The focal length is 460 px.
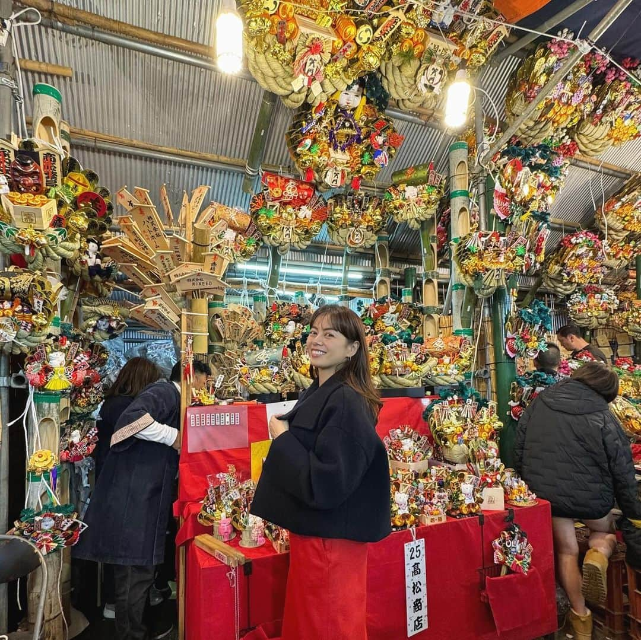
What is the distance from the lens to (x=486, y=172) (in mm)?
3953

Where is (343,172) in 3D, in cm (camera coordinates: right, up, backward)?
(19, 119, -370)

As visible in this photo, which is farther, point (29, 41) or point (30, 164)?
point (29, 41)

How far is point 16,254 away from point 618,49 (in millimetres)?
4948

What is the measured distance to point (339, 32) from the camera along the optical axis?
3184mm

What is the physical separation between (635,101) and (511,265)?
2.32m

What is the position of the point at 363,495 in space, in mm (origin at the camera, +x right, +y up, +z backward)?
(146, -598, -1567)

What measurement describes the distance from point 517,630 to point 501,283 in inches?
92.0

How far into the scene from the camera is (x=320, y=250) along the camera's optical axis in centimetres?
531

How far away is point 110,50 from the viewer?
11.6ft

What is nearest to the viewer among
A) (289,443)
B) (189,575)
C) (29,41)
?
(289,443)

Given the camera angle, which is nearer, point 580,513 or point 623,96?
point 580,513

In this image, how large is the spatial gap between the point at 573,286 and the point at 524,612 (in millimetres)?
3833

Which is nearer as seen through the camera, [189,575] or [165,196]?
[189,575]

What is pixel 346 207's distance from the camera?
3916mm

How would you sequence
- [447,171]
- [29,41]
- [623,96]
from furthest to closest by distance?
[447,171], [623,96], [29,41]

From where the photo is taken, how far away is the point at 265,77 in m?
3.17

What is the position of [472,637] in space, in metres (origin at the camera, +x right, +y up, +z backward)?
(0.82, -1.70, -2.47)

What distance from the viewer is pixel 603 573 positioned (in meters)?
2.86

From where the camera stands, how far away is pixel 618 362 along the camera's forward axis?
238 inches

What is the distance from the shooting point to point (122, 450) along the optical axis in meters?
2.56

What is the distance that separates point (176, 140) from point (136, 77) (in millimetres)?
587

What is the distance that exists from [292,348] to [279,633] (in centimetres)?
172
